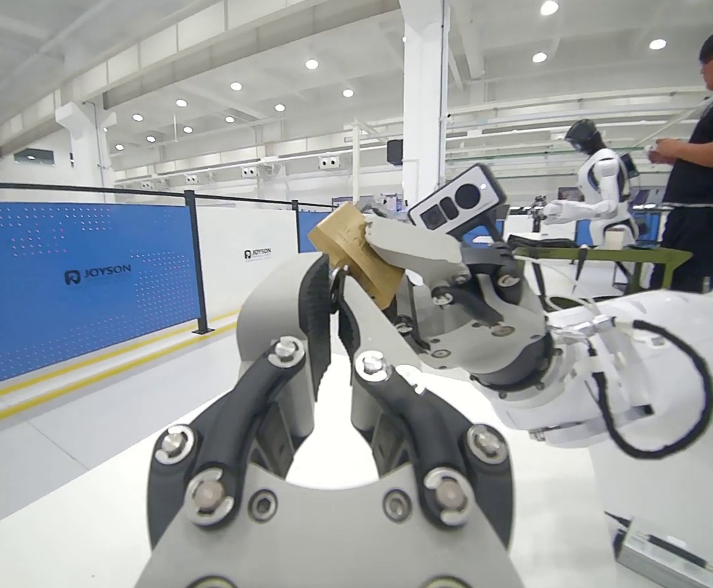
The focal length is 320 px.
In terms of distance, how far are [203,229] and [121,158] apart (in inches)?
242.48

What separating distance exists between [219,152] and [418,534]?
793.2 centimetres

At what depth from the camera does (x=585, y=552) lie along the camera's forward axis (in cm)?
28.9

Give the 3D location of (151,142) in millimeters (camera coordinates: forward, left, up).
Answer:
(6480, 4513, 3343)

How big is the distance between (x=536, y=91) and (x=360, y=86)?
3.072m

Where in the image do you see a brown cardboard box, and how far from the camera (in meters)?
[354,249], 0.155 meters

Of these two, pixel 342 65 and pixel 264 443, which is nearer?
pixel 264 443

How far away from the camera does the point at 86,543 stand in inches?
11.23

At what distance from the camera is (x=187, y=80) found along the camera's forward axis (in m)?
5.077

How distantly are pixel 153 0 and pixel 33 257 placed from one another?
15.202 ft

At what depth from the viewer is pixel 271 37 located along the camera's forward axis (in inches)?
174.84

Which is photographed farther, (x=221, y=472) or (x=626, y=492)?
(x=626, y=492)

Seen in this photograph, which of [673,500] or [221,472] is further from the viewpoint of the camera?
[673,500]

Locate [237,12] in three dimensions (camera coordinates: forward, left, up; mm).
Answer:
(3777, 1553, 3700)

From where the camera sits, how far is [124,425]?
4.610ft

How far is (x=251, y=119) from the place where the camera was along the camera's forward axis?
630.8 centimetres

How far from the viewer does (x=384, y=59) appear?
4896 mm

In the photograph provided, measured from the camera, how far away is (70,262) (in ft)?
5.300
